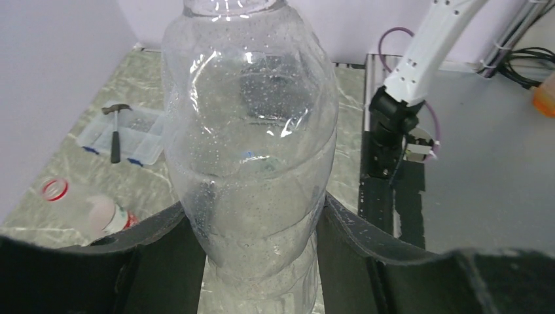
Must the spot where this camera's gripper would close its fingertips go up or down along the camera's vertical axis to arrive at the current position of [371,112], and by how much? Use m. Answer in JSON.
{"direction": "up", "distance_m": 0.107}

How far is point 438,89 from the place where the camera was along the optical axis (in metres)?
0.696

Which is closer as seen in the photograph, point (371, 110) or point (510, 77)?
point (371, 110)

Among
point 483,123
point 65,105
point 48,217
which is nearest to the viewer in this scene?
point 48,217

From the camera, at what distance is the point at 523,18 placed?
599mm

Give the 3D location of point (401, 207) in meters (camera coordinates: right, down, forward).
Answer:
(0.238, 0.093, 0.538)

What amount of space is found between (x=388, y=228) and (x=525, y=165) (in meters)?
0.328

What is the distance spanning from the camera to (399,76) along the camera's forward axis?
46.9cm

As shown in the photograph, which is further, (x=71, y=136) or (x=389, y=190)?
(x=71, y=136)

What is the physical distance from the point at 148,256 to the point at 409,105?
0.500 m

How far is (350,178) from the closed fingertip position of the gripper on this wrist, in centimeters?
46.0

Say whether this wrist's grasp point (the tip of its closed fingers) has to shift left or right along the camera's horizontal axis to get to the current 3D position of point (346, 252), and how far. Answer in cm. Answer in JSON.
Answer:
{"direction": "right", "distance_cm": 2.7}

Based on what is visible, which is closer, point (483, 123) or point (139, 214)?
point (139, 214)

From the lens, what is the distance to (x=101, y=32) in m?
0.749

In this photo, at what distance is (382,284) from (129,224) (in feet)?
1.640

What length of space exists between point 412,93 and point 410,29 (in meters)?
0.341

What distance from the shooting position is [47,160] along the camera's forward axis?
0.650 metres

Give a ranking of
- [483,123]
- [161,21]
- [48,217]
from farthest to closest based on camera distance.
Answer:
[161,21] → [483,123] → [48,217]

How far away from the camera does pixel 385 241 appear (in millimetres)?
81

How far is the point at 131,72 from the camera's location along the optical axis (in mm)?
802

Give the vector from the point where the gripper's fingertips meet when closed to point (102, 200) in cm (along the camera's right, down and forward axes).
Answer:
(-25.2, 4.4, 26.6)

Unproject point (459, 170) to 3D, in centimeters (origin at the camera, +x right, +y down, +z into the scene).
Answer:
(37.5, 2.4, 57.4)

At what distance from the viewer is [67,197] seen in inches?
14.30

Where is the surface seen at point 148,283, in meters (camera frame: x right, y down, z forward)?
(-0.032, 0.031, 0.069)

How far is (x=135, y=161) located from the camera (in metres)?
0.593

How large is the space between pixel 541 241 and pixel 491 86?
1.273 ft
